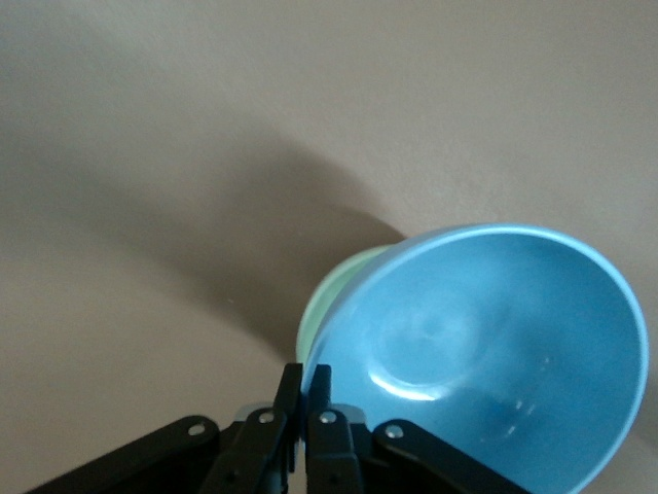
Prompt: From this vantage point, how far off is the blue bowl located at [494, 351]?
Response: 7.5 in

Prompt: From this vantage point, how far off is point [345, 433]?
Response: 4.3 in

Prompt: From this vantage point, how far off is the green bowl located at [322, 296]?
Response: 10.2 in

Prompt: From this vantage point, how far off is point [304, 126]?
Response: 10.3 in

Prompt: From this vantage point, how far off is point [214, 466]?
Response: 3.5 in

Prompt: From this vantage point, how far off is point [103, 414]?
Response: 11.7 in

